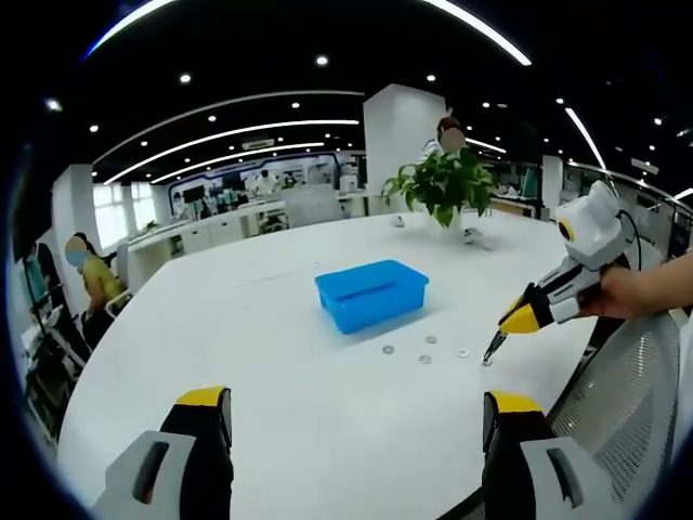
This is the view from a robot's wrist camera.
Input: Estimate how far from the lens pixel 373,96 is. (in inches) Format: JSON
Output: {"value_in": 108.6}
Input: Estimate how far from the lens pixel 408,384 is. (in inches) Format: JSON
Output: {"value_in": 9.6}
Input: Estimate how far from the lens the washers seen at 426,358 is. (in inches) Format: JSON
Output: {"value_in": 11.1}
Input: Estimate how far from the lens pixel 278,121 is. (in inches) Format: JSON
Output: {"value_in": 137.2}
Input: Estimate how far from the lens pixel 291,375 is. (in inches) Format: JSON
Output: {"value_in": 10.5}
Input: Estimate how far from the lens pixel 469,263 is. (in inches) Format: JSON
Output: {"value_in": 21.9}
